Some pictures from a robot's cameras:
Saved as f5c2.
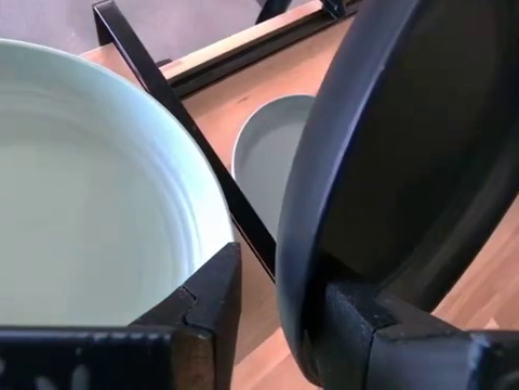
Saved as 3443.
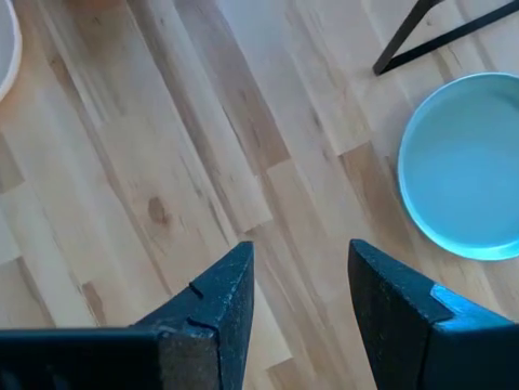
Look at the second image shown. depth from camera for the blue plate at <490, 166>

Approximately 36.0 cm.

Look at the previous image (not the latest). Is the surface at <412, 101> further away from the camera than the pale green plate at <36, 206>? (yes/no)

No.

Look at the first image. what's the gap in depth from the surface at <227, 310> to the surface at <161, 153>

About 9.7 cm further away.

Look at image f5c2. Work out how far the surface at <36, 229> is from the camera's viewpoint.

15.5 cm.

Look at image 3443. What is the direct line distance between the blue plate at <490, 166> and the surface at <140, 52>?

38.8 cm

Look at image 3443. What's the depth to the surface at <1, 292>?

38.7 cm from the camera.

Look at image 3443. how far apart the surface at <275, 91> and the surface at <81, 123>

Just about 20.9 cm.

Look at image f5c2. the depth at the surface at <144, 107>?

16.1 cm, roughly.

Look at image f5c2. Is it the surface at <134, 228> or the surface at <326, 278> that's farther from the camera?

Probably the surface at <134, 228>.

